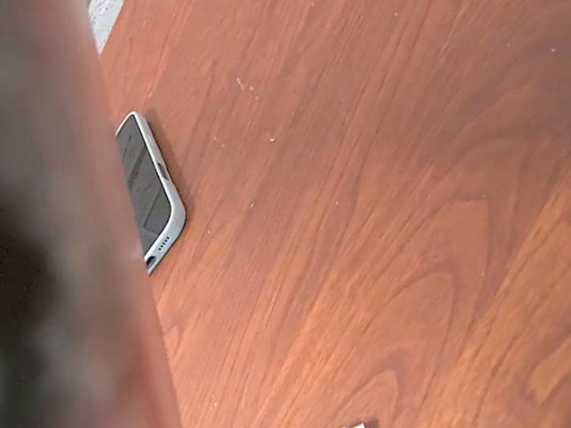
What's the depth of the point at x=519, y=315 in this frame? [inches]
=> Somewhere near 7.1 inches.
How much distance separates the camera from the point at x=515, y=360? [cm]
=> About 17.5 centimeters.
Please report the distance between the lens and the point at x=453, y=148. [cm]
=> It's 22.5 centimeters away.
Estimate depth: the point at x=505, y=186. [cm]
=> Around 20.5 centimeters.
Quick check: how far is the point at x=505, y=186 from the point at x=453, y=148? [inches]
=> Straight line: 1.1 inches.
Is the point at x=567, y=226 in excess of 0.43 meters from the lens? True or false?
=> false
